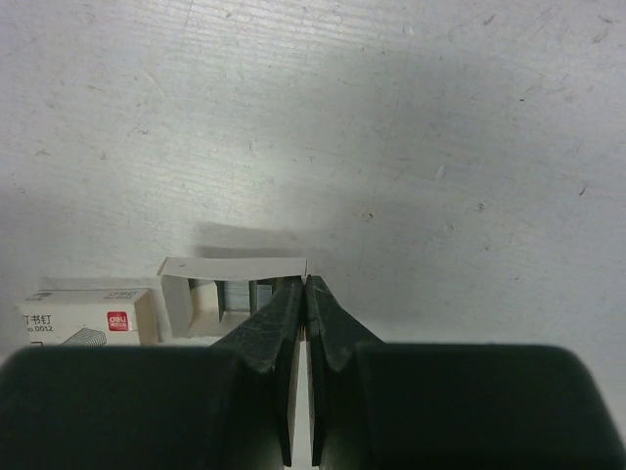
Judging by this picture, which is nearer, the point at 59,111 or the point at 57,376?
the point at 57,376

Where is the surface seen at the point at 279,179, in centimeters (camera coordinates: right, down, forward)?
(-1.2, -2.1, 14.8)

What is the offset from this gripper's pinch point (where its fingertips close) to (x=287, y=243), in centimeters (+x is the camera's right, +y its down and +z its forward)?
(-0.7, -1.5, 0.8)

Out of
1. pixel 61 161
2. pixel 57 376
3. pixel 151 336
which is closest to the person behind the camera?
pixel 57 376

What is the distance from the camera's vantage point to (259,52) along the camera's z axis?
0.13 meters

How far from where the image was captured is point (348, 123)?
0.14 metres

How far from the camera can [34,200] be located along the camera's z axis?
15.7 centimetres

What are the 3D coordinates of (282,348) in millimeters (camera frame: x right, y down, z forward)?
(-6, 23, 79)

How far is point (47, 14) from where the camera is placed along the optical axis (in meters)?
0.13

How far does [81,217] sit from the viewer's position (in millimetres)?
158

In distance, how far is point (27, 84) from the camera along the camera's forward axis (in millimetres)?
140

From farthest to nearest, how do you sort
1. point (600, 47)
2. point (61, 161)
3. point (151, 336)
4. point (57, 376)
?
point (151, 336) → point (61, 161) → point (600, 47) → point (57, 376)

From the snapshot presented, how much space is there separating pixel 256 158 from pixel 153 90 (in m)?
0.04

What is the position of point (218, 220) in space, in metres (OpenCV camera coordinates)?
(-0.037, -0.005, 0.156)

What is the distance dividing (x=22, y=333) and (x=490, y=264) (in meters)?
0.22

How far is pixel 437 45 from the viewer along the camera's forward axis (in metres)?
0.13

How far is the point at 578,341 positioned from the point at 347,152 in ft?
0.43

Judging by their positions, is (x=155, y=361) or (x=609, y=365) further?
(x=609, y=365)

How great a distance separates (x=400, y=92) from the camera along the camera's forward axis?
13.4 cm

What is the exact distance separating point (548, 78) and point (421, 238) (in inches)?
2.77

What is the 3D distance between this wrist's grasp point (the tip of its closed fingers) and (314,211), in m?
0.03

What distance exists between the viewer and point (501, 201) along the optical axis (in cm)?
14.7

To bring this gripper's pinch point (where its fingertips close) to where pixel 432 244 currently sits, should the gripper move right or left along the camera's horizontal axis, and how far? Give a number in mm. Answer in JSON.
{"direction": "right", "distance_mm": 52}

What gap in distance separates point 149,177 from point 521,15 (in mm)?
143

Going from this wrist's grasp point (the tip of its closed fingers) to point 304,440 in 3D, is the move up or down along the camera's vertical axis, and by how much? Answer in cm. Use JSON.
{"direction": "down", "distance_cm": 8.9}

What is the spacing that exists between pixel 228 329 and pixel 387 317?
0.224 feet
